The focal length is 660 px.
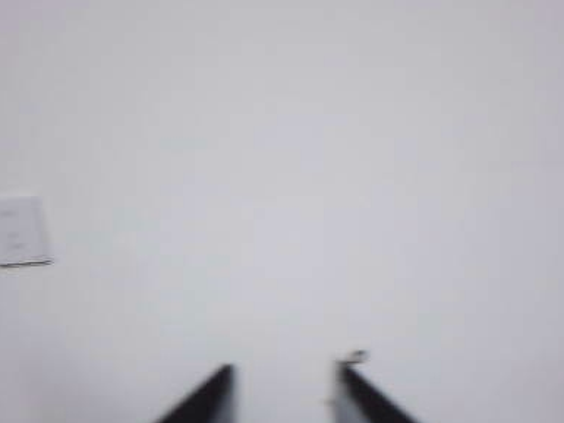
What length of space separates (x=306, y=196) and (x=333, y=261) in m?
0.084

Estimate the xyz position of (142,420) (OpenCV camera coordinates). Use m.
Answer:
(-0.191, 0.288, 0.893)

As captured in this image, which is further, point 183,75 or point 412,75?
point 183,75

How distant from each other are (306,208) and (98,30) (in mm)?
324

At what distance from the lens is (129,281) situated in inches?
33.66

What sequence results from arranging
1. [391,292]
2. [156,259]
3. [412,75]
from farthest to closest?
[156,259] → [391,292] → [412,75]

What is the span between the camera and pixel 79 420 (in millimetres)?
915

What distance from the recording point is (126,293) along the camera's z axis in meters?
0.858

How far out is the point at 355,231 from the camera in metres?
0.777

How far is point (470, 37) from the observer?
713 mm

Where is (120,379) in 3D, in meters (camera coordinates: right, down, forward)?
(-0.219, 0.229, 0.887)

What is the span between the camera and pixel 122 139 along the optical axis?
0.819 m

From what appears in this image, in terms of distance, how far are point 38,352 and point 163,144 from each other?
35.0 centimetres

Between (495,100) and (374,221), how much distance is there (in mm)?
186

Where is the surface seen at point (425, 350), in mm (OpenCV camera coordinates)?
(173, 168, 785)

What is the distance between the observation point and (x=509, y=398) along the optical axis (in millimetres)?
774

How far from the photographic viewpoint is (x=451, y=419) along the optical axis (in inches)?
31.28

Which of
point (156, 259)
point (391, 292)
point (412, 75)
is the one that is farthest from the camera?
point (156, 259)

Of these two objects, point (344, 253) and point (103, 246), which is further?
point (103, 246)

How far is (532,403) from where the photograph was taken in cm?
76.8

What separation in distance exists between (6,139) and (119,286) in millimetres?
233

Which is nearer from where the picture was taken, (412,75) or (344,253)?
(412,75)

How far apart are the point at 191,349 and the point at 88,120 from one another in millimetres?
316
